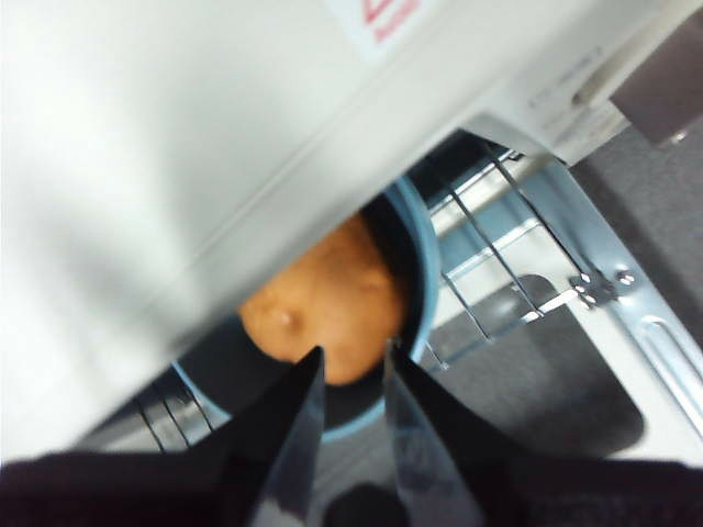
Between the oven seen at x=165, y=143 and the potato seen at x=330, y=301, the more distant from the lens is the potato.
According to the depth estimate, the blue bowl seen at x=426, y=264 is 6.2 inches from the camera.
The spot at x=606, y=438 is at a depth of 10.1 inches.
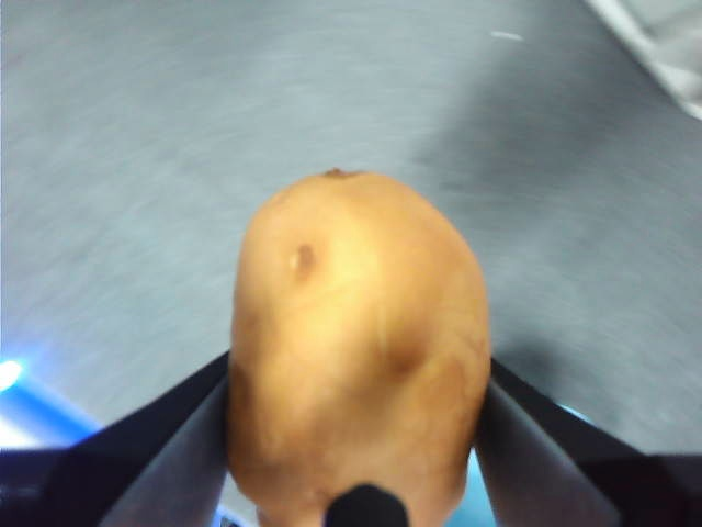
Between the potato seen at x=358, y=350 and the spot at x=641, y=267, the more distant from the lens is the spot at x=641, y=267.
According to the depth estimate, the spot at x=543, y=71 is 11.9 inches from the camera.
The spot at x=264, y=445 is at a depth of 3.5 inches.
